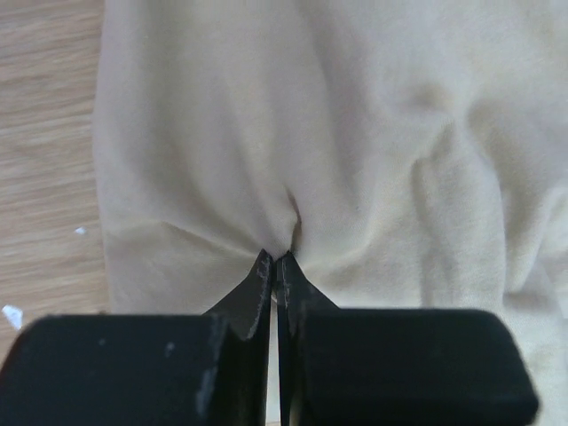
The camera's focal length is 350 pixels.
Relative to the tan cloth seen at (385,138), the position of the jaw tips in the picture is lower.
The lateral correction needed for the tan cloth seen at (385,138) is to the right.
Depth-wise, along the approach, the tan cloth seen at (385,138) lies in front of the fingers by 4 centimetres.
